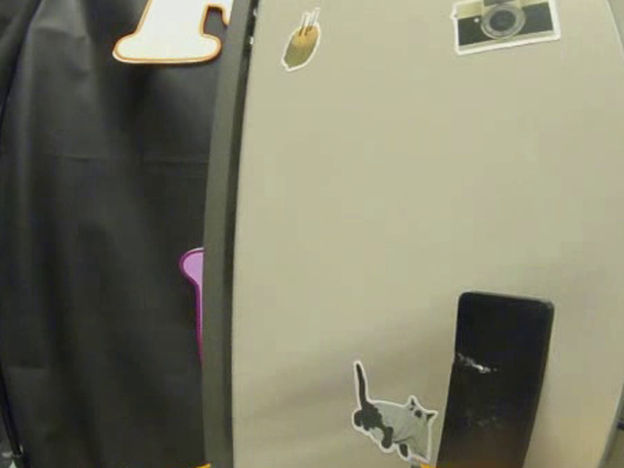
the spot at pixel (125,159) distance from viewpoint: 62.7 centimeters
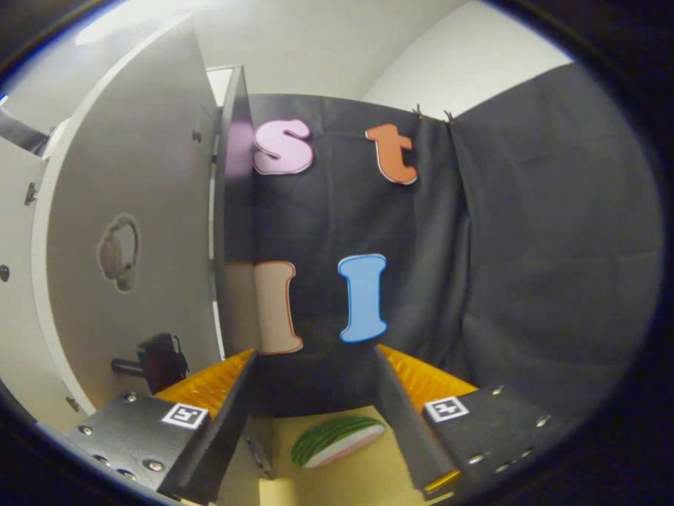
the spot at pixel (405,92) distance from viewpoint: 136.0 centimeters
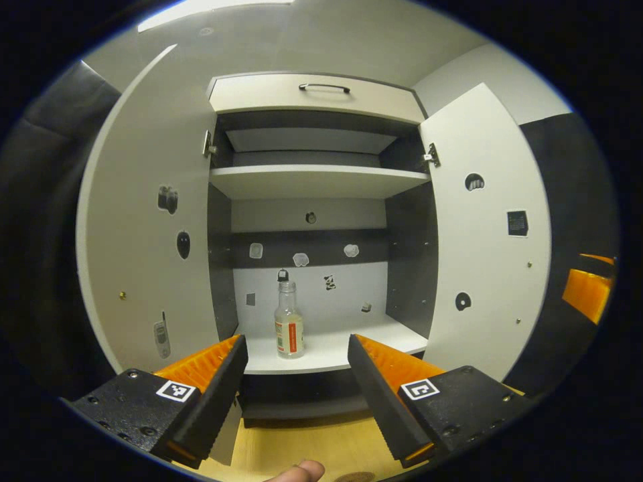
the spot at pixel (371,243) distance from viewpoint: 21.1 centimeters
